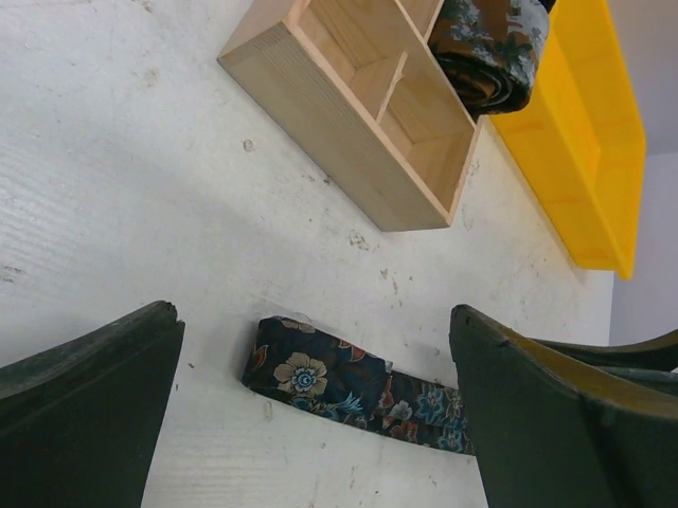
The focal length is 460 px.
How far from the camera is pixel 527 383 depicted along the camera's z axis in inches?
3.61

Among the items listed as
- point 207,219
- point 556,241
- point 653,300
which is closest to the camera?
point 207,219

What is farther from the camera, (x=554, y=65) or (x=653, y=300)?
(x=653, y=300)

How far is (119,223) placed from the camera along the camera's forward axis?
0.641ft

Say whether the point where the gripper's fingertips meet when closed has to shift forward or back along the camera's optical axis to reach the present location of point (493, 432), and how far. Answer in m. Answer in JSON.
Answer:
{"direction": "back", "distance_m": 0.038}

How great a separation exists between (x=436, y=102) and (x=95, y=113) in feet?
0.686

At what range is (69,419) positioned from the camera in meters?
0.086

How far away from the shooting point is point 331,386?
22.4 cm

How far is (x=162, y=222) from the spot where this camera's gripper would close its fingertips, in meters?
0.101

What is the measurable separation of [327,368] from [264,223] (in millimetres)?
86

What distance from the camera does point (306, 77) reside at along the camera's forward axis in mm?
221

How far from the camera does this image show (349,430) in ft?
0.974

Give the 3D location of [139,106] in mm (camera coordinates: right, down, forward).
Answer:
(-90, -66, 203)

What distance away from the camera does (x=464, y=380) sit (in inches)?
5.28

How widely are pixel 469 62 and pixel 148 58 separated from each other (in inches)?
7.21

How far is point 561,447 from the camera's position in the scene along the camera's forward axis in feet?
0.255

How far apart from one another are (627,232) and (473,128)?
452mm

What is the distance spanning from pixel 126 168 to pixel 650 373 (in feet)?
0.962

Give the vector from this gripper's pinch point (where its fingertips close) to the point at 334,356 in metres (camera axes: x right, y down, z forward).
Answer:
(0.006, 0.032, 0.078)

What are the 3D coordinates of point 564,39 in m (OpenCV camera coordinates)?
(0.289, -0.275, 0.594)

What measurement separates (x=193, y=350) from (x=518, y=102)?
245mm

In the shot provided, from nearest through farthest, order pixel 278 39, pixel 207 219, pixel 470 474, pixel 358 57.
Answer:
pixel 278 39 < pixel 207 219 < pixel 358 57 < pixel 470 474

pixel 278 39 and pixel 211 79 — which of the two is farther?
pixel 211 79

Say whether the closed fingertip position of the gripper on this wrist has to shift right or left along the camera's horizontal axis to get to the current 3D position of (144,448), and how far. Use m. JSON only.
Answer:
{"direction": "left", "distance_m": 0.043}

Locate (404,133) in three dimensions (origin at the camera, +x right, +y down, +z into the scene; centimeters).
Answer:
(4.8, -8.9, 34.1)

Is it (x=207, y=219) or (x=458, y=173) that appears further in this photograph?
(x=458, y=173)

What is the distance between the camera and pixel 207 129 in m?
0.228
